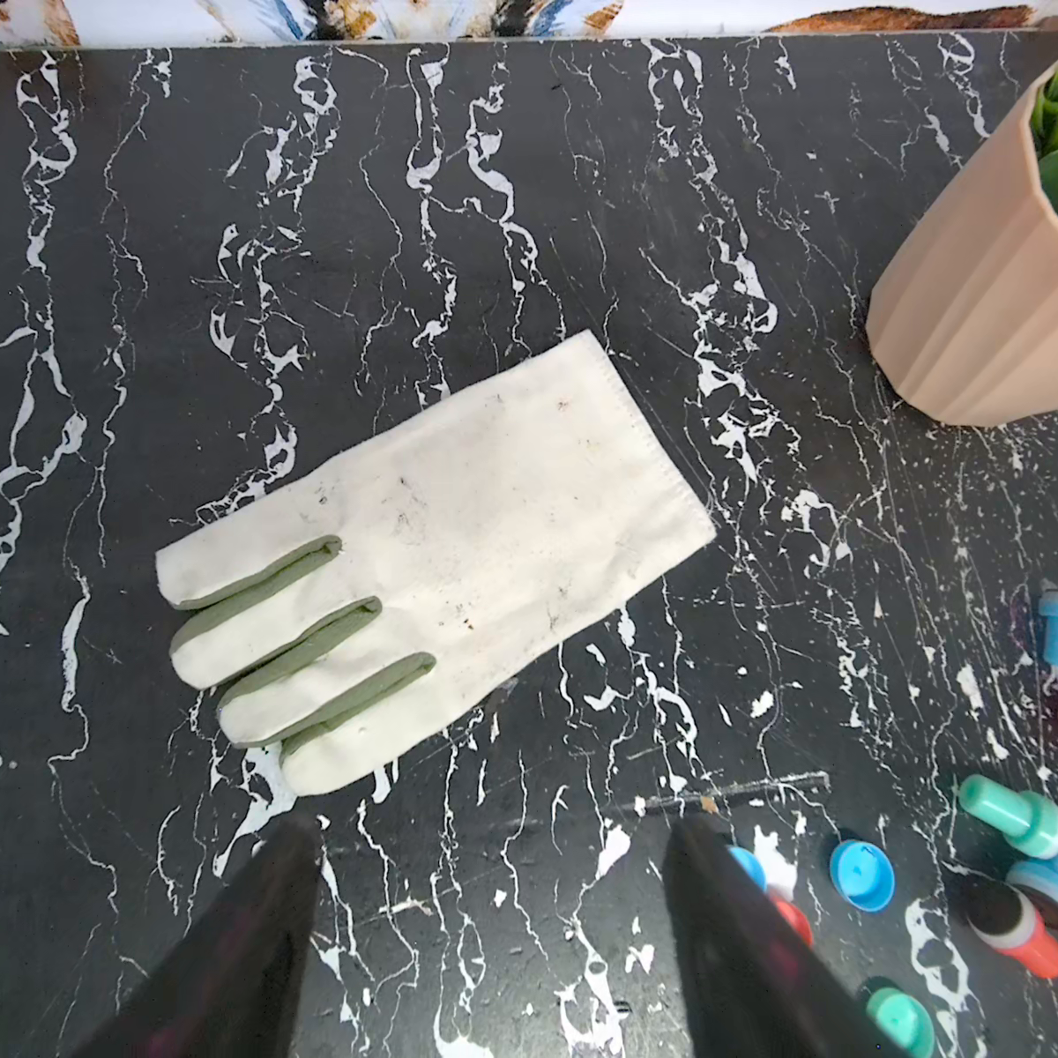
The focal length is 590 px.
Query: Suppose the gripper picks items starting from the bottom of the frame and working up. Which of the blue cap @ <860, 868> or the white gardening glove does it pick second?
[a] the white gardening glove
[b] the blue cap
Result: [a]
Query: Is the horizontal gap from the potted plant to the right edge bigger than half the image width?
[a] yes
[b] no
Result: [b]
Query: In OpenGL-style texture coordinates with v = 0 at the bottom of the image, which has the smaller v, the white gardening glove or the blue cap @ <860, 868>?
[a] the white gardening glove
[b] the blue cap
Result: [b]
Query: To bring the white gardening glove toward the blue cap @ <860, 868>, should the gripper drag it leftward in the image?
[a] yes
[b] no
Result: [b]
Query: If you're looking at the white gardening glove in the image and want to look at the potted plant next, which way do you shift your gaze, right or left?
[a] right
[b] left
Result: [a]
